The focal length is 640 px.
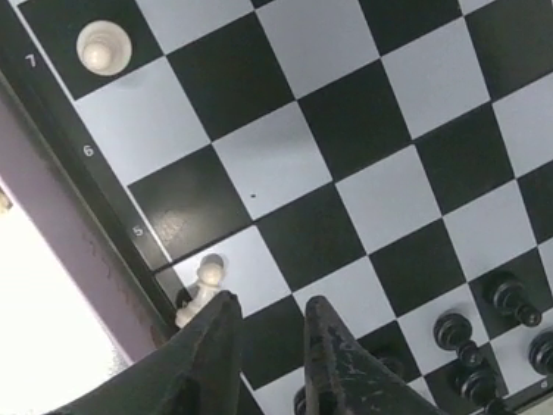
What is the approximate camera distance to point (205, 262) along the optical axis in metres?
0.227

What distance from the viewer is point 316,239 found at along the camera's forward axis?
23.2 cm

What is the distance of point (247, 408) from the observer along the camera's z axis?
0.252m

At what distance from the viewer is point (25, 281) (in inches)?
9.15

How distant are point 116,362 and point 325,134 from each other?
0.395 ft

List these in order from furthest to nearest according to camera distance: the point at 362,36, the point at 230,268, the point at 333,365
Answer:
the point at 230,268, the point at 362,36, the point at 333,365

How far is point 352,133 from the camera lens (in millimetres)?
220

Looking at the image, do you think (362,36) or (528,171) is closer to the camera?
(362,36)

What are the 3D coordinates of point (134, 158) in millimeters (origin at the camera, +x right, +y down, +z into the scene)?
(-46, -16, 211)

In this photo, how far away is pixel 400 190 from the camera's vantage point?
0.231 m

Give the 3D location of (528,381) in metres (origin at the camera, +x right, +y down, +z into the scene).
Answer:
(0.111, 0.077, 0.272)

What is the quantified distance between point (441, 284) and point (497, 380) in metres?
0.057

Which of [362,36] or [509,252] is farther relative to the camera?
[509,252]

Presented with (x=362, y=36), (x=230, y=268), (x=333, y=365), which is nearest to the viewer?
(x=333, y=365)

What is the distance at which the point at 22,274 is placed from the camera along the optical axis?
231 mm

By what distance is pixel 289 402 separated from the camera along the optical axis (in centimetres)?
25.4

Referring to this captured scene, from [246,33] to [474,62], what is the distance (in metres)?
0.080

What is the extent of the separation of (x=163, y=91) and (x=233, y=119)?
0.94 inches

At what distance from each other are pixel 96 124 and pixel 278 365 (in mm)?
114

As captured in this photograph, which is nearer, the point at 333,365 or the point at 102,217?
the point at 333,365

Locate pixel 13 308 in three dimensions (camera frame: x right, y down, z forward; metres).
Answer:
(-0.096, 0.037, 0.236)

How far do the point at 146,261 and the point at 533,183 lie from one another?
147mm

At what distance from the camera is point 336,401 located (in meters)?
0.082
